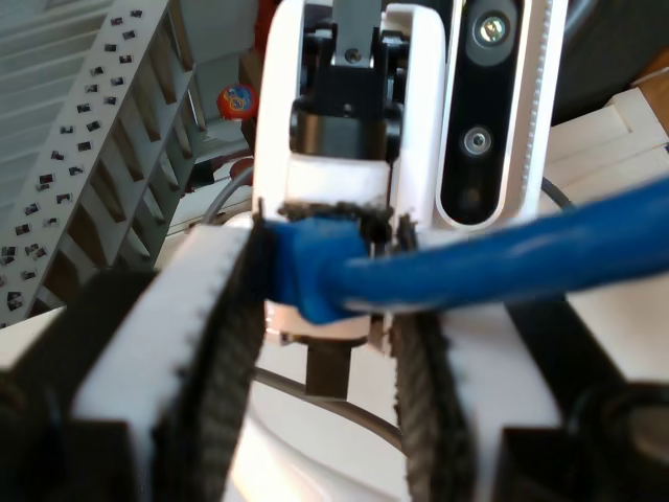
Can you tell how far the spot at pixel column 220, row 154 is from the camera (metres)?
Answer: approximately 4.950 m
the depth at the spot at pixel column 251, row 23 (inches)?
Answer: approximately 152.4 in
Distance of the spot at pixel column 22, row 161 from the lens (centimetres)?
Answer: approximately 332.9 cm
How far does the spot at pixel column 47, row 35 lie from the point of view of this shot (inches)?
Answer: approximately 136.8 in
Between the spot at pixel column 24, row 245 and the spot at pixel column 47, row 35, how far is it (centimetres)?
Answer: approximately 116.0 cm
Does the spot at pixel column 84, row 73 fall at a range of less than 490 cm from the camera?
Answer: yep
